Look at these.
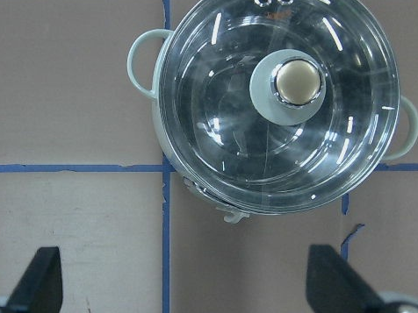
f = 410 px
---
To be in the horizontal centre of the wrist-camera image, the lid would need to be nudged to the left.
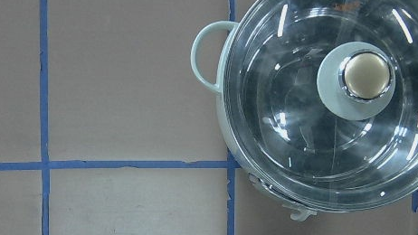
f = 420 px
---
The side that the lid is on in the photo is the right.
